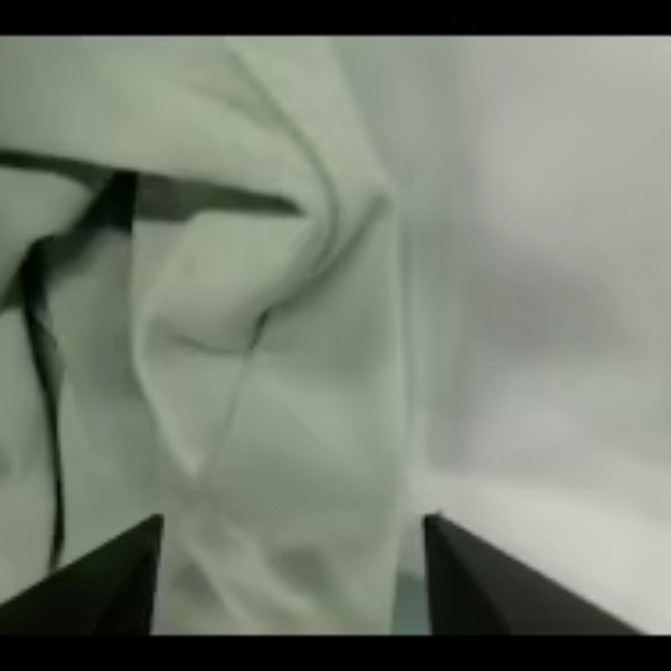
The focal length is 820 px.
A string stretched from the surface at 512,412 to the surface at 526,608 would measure 1.5 inches.
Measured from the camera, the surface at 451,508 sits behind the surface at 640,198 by 1.6 inches.
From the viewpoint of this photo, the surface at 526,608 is 5.7 inches away.
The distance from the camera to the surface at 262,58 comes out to 5.9 inches.
